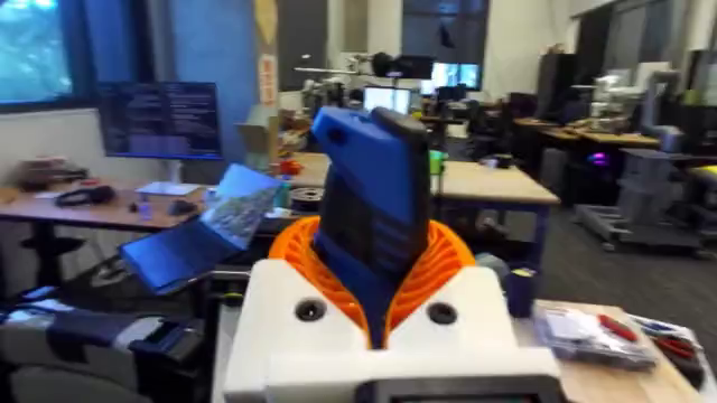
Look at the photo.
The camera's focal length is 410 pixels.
**is the camera less than 1.6 m away from the surface at (106,78)**
nope

**Is the surface at (31,327) farther from the camera than the surface at (584,268)?**
nope

**Estimate the camera's range to the surface at (601,52). [metres] Use a full sentence.**
Relative to the camera, the surface at (601,52) sits at a depth of 6.00 m.

**Tell me the distance between the surface at (328,21) and the surface at (106,78). [metres] Use a full sentence.**
The segment joining the surface at (328,21) and the surface at (106,78) has a length of 4.16 m.

**depth from camera for the surface at (11,209)
[metres] Use a full sentence.**
Seen from the camera, the surface at (11,209) lies at a depth of 1.66 m.

**The surface at (11,209) from the surface at (601,52), distance, in metres? Use a full sentence.**
The distance separating the surface at (11,209) and the surface at (601,52) is roughly 6.90 m.

**Which one is more in the foreground, the surface at (328,21) or the surface at (98,146)? Use a full sentence.**
Comparing the surface at (328,21) and the surface at (98,146), the smaller distance from the camera belongs to the surface at (98,146).

